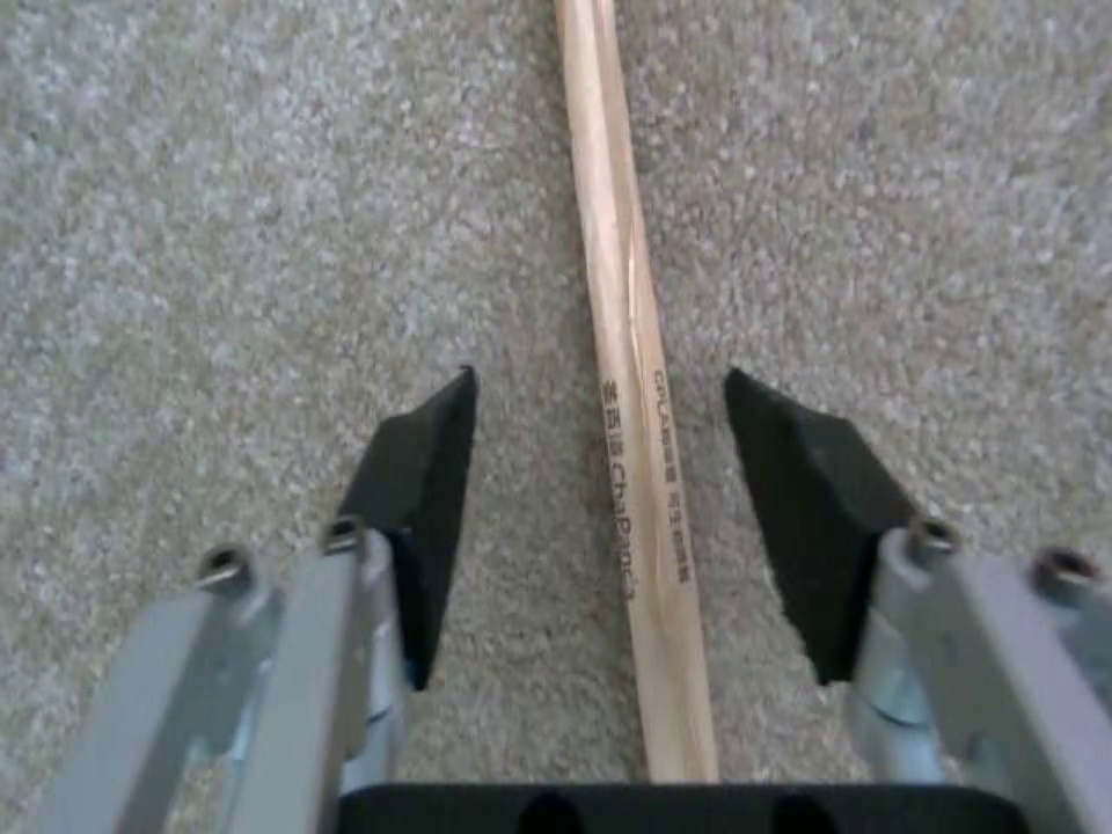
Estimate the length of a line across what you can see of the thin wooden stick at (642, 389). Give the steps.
Actual span ~ 1.8 cm
Endpoints: (601, 394), (667, 386)
Apparent span = sqrt((667 - 601)**2 + (394 - 386)**2) = 66 px
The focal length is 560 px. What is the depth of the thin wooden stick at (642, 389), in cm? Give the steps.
Depth = focal length * actual span / apparent span = 560 * 1.8 / 66 = 15.3 cm
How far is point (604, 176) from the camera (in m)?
0.15
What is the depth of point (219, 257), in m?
0.18
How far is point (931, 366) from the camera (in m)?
0.16
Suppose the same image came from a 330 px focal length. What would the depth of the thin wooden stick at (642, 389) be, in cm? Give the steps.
Depth = focal length * actual span / apparent span = 330 * 1.8 / 66 = 9.0 cm
